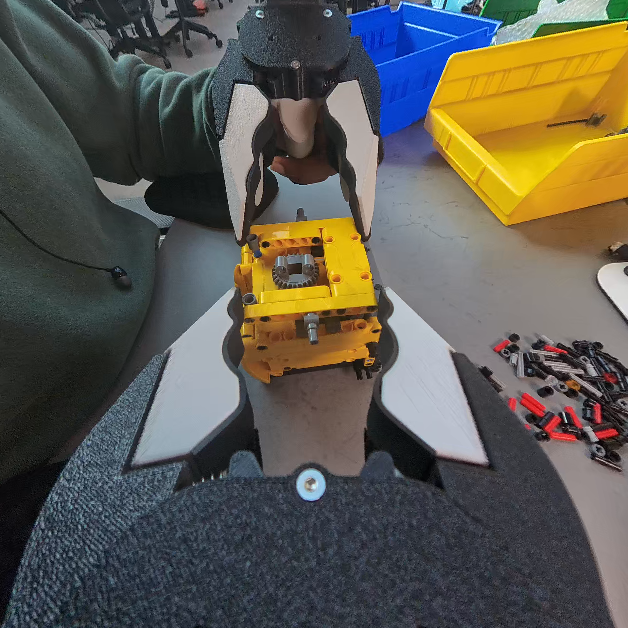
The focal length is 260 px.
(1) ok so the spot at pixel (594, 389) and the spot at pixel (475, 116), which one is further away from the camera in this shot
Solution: The spot at pixel (475, 116).
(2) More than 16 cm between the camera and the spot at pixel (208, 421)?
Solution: No.
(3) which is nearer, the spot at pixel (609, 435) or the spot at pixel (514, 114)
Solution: The spot at pixel (609, 435).
